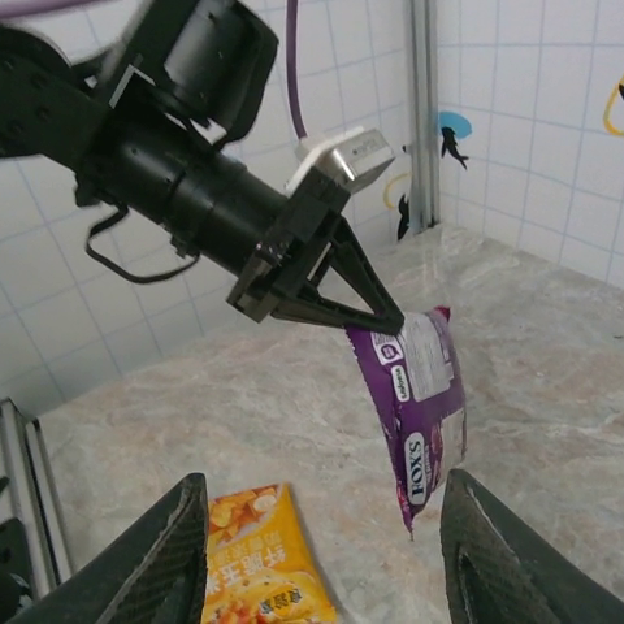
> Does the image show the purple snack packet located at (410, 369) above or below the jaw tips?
Above
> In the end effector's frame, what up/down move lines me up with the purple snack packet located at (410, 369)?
Down by 10.2 centimetres
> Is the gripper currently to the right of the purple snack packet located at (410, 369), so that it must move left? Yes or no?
No
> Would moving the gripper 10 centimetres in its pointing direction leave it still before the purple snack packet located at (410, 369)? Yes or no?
Yes
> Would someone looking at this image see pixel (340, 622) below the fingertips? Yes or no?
Yes
